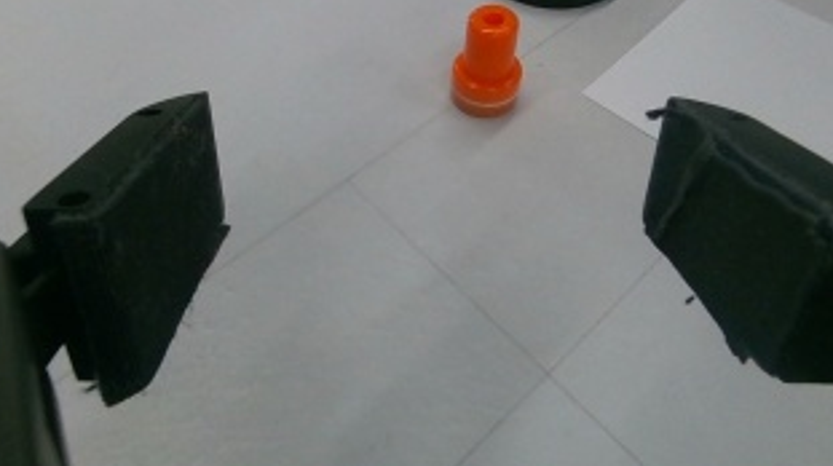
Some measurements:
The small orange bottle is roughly 0.9 in across.
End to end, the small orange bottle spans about 1.5 in.
